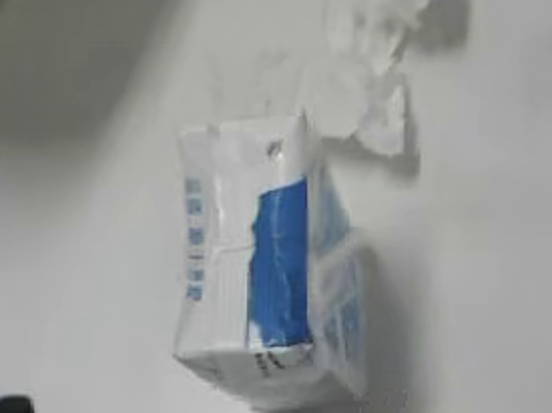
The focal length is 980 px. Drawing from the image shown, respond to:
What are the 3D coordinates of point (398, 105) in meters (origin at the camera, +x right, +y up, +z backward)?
(0.037, 0.031, -0.300)

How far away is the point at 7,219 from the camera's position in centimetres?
34.1

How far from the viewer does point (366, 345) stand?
297 mm

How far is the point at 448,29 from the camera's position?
1.057 feet

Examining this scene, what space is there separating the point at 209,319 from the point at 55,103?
15.5 cm

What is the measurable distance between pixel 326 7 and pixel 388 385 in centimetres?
12.5

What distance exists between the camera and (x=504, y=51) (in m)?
0.317

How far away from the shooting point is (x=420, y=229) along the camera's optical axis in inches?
12.11

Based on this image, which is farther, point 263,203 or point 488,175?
point 488,175

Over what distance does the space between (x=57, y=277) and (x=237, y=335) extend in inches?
5.22

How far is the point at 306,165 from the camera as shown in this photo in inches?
8.65

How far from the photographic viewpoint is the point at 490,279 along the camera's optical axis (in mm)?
299

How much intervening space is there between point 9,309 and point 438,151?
150 millimetres

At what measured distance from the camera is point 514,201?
30.3cm

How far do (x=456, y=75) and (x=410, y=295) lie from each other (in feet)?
0.242

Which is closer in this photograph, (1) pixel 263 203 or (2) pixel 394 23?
(1) pixel 263 203

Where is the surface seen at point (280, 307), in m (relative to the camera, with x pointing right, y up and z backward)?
(0.001, -0.022, -0.214)

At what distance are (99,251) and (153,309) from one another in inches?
1.10

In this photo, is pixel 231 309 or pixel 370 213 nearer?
pixel 231 309

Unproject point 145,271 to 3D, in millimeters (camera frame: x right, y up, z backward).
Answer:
(-42, -21, -325)

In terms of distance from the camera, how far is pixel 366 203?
313 mm
